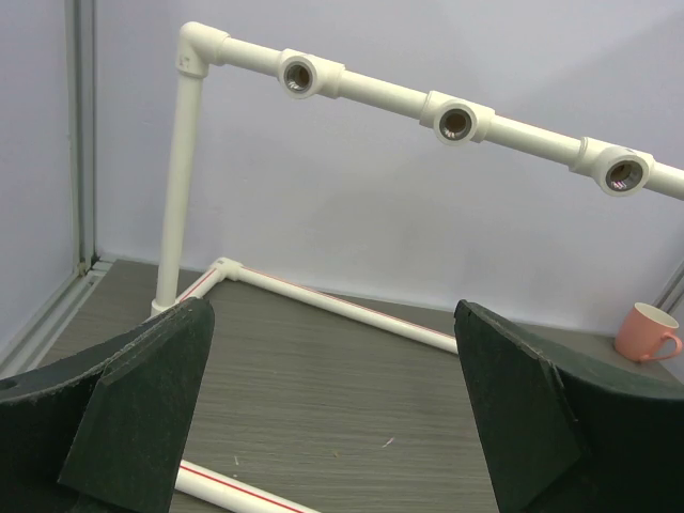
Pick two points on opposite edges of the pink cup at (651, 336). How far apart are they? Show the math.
Physical size: about 11.5 cm
Edge pixels: (639, 362), (664, 312)
Apparent size = sqrt((664 - 639)^2 + (362 - 312)^2) = 56 px
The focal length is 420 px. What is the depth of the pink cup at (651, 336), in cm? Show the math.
Distance = focal length * physical size / apparent size = 420 * 11.5 / 56 = 86.2 cm
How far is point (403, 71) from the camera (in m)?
0.661
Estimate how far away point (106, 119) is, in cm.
64.5
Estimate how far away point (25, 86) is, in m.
0.488
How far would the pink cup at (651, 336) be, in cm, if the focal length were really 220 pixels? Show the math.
Distance = focal length * physical size / apparent size = 220 * 11.5 / 56 = 45.2 cm
